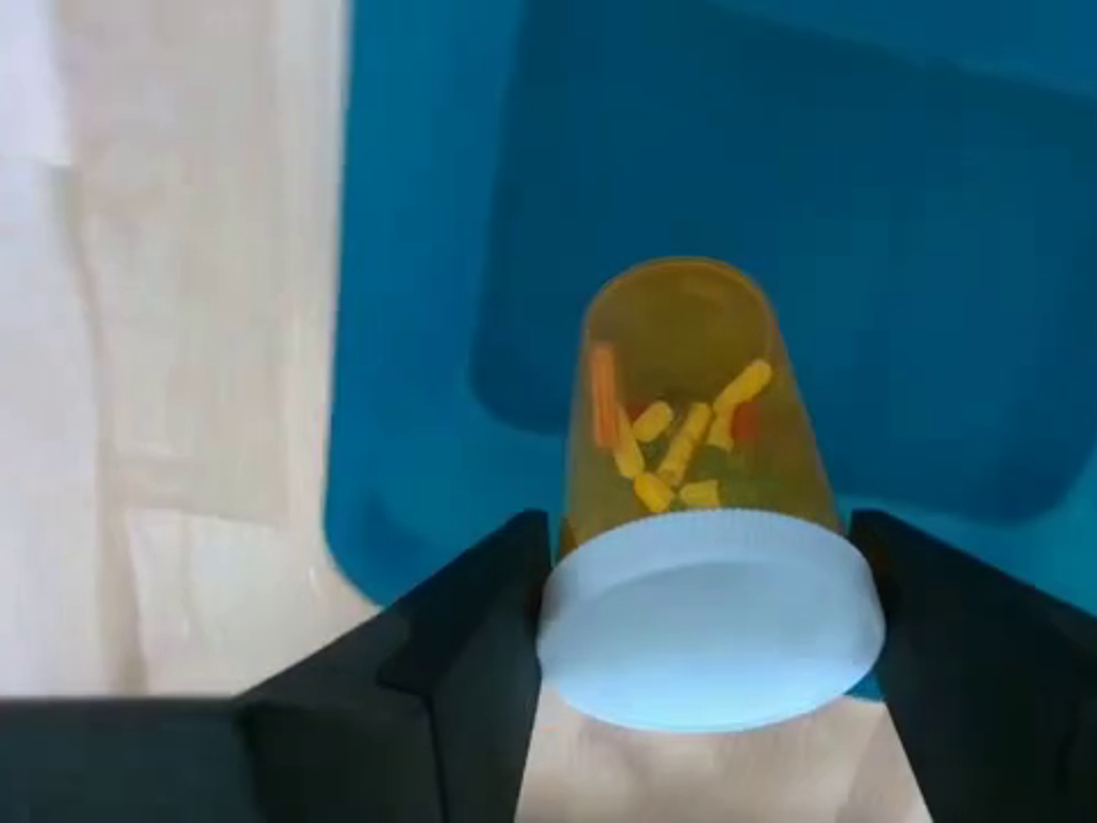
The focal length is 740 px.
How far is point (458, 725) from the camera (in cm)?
6.7
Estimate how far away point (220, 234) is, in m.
0.176
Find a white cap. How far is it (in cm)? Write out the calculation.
Location: (711, 613)
Opposite edges: (542, 620), (883, 620)
Apparent size = 883 - 542 = 341 px
Physical size ≈ 4.0 cm
Depth = focal length * physical size / apparent size = 740 * 4.0 / 341 = 8.7 cm
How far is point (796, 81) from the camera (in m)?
0.162
